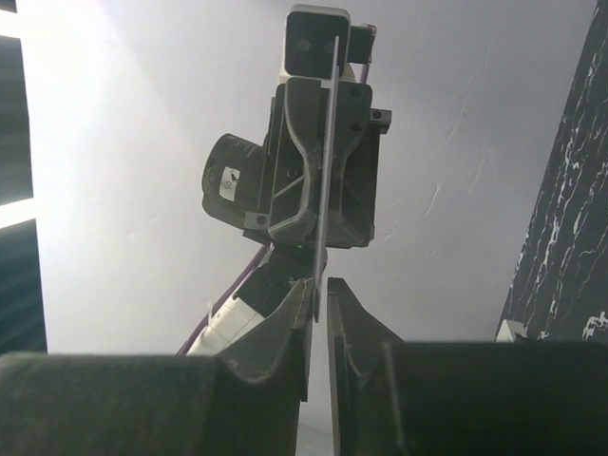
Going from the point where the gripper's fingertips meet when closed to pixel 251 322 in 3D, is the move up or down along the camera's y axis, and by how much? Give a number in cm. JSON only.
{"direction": "down", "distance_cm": 6.7}

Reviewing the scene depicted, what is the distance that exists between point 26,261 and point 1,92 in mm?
1036

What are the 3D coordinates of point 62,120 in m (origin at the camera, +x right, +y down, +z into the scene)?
(-0.469, -0.209, 0.821)

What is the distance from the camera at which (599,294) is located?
37.5cm

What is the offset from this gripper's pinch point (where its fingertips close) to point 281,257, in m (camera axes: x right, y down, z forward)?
(-0.024, 0.004, 0.196)

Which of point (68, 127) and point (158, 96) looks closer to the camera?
point (158, 96)

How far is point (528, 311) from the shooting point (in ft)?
1.777

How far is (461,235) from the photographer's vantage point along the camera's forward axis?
688 mm

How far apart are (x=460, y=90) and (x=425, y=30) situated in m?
0.104

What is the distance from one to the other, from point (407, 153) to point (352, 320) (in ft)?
2.013

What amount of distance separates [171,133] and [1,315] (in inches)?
101.61

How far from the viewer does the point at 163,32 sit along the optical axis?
71.6cm

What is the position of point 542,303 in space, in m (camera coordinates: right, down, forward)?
(0.301, 0.095, 0.500)

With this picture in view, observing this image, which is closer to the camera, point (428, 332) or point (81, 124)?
point (428, 332)

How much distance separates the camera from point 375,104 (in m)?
0.662

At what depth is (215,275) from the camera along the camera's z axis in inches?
32.86

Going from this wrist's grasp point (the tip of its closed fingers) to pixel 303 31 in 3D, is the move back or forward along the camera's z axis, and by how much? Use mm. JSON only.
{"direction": "forward", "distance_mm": 120}

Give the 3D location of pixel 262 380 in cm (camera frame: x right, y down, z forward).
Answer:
(-0.5, 2.0, 5.3)

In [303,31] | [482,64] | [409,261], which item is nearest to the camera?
[303,31]

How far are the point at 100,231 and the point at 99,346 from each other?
291 millimetres

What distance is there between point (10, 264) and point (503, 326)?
9.562ft

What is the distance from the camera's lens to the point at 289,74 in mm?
285

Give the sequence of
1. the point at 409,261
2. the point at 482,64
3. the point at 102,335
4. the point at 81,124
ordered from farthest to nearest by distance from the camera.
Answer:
the point at 102,335 → the point at 81,124 → the point at 409,261 → the point at 482,64

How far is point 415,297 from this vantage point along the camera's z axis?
74.6 cm

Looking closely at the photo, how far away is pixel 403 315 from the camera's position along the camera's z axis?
0.763 m

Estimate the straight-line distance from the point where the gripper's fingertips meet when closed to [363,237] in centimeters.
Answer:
10.5

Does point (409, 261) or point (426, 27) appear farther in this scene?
point (409, 261)
